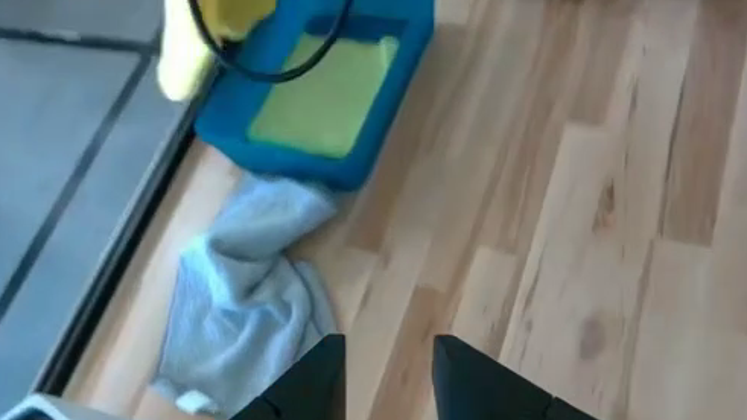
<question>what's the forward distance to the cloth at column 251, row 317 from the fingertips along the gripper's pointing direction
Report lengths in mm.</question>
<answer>317 mm</answer>
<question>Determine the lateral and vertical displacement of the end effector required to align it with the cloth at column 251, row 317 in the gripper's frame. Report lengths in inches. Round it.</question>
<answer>Left: 4 in, down: 5 in</answer>
